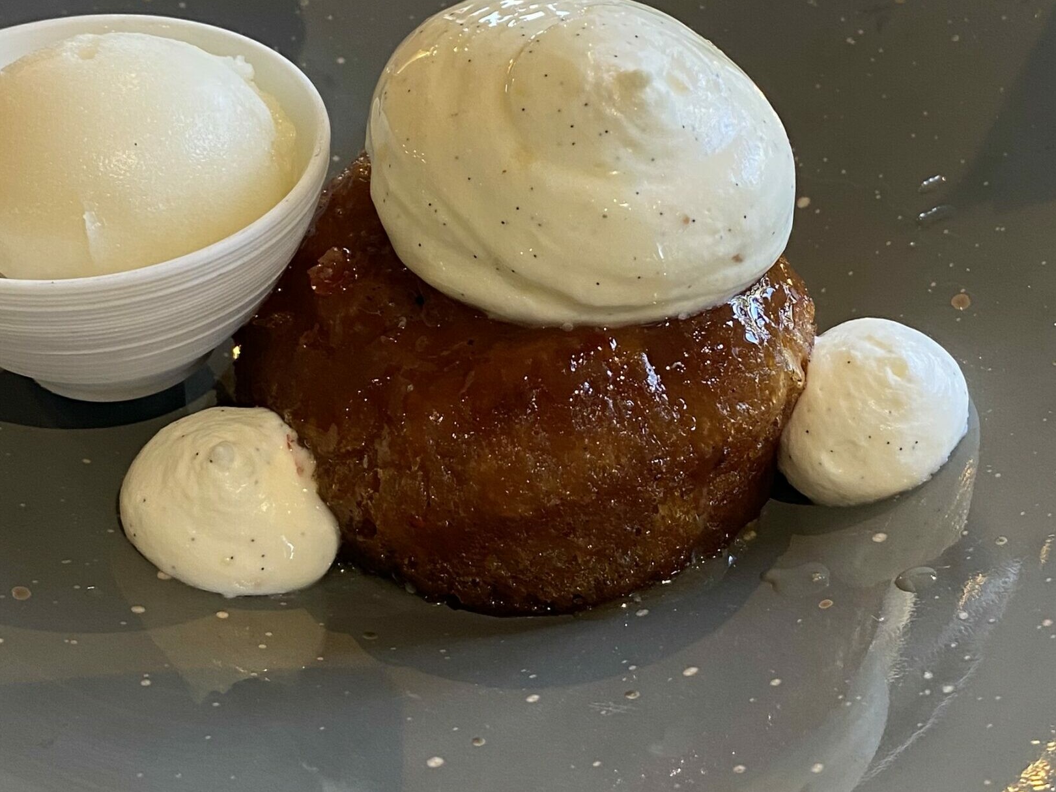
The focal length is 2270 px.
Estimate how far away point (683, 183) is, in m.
0.360
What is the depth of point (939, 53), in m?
0.420
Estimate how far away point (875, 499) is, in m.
0.373
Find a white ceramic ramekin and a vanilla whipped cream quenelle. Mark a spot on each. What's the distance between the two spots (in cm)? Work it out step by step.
White ceramic ramekin: at (83, 309), depth ≈ 36.5 cm
Vanilla whipped cream quenelle: at (577, 158), depth ≈ 35.8 cm
Offset across the image ≈ 8.3 cm
Depth offset = 36.5 - 35.8 = 0.7 cm
Distance = √(offset across the image² + depth offset²) = √(8.3² + 0.7²) = 8.3 cm
